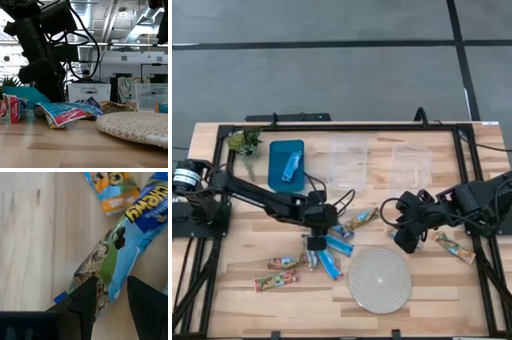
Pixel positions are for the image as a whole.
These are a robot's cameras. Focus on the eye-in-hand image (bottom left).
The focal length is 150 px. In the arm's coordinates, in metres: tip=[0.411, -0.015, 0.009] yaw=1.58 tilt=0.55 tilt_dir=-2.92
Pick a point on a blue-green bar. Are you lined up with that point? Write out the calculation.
Blue-green bar: pixel (135, 242)
Where the gripper would land: (113, 283)
Error right in the picture ≈ 0.016 m
Error up in the picture ≈ 0.025 m
Picture right, in the arm's axes = (cos(yaw), sin(yaw)) = (cos(1.58), sin(1.58)) = (-0.009, 1.000)
Picture up, in the arm's axes = (-sin(yaw), cos(yaw)) = (-1.000, -0.009)
Move = error right · picture right + error up · picture up = 0.016 · (-0.009, 1.000) + 0.025 · (-1.000, -0.009) = (-0.025, 0.016) m
Target = tip + move = (0.411, -0.015) + (-0.025, 0.016) = (0.386, 0.001) m
Length of the move = √((-0.025)² + 0.016²) = 0.030 m
Lined up (within 0.02 m)? 0.030 ≥ 0.02, so no
